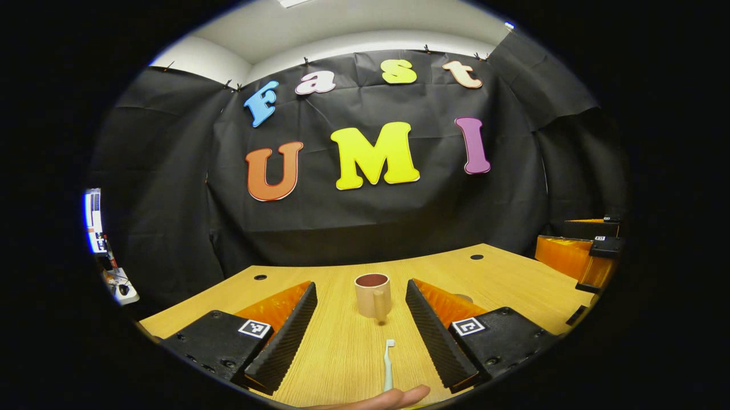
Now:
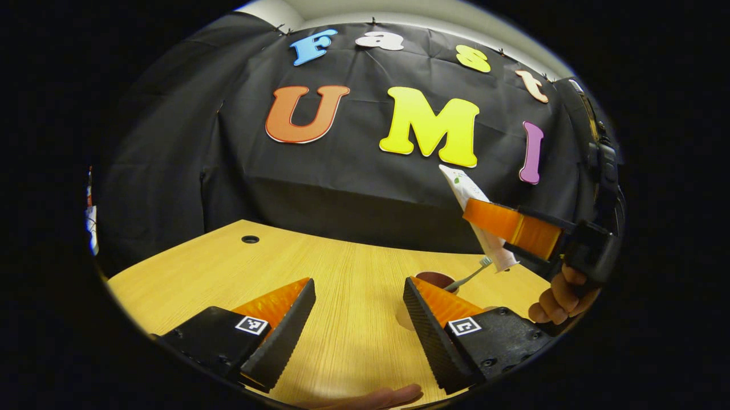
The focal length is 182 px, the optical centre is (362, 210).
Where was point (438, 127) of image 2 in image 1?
[378, 156]
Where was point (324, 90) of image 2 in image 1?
[283, 149]
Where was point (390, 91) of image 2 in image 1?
[332, 136]
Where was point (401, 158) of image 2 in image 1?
[356, 191]
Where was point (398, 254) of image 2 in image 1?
[375, 267]
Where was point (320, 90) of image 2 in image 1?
[280, 149]
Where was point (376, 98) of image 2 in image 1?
[324, 145]
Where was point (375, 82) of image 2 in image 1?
[320, 130]
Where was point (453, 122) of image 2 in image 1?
[389, 147]
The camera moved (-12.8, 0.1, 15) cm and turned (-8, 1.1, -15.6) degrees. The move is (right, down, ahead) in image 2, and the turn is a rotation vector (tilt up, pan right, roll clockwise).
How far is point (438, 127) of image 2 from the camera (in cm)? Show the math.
Same point in image 1: (378, 156)
Lens distortion: too large to triangulate
Depth by eye ≈ 51.5 cm
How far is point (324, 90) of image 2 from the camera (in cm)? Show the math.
Same point in image 1: (283, 149)
Lens distortion: too large to triangulate
Depth by eye ≈ 51.8 cm
